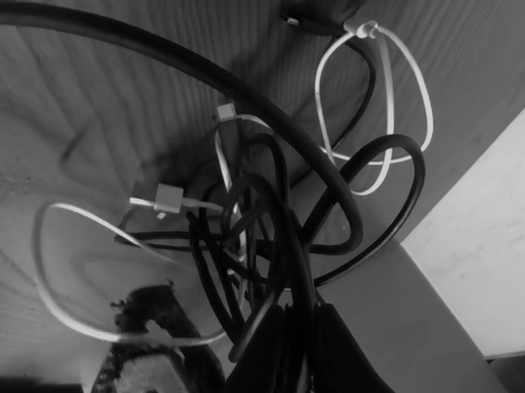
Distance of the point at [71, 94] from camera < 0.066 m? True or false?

false

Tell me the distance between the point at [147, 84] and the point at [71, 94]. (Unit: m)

0.029 m

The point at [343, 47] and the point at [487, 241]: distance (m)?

0.671 m

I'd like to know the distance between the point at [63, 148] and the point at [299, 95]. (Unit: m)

0.128 m

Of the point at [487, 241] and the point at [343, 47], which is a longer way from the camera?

the point at [487, 241]

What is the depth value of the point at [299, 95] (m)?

0.216 m

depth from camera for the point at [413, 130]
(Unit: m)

0.351 m

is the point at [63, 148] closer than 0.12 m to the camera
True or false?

false

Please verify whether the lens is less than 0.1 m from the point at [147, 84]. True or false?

false

